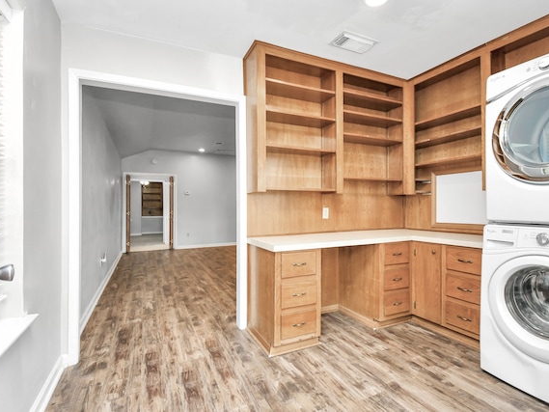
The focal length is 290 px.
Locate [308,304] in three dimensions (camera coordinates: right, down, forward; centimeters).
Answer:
(27, 79, 232)

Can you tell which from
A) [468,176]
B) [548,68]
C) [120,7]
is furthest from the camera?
[468,176]

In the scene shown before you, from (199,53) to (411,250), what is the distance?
2.63 meters

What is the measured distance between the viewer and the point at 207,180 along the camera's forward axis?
7.81 meters

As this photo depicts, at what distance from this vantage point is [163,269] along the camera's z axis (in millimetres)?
5186

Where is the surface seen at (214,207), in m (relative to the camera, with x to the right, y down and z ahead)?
(-1.61, 0.05, 7.89)

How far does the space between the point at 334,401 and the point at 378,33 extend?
263cm

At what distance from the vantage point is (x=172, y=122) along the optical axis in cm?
462

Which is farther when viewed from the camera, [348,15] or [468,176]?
[468,176]

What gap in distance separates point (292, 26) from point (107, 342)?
2960 millimetres

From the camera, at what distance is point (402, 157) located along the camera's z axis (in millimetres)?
3125

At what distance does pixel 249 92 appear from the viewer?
2.63m

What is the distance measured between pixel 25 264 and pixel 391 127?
3373 mm

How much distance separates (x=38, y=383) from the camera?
64.9 inches

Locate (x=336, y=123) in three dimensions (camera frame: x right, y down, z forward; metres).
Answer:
(0.59, -0.79, 2.75)

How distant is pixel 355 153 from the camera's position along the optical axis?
319cm

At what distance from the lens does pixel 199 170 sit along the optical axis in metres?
7.71

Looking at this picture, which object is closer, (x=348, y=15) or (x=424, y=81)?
(x=348, y=15)

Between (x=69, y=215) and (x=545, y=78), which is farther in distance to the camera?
(x=69, y=215)

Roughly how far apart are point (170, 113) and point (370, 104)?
2732mm

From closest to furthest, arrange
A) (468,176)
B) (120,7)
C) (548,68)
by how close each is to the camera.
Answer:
(548,68)
(120,7)
(468,176)

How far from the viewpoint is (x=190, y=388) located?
1.83 m

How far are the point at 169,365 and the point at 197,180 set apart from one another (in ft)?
19.7
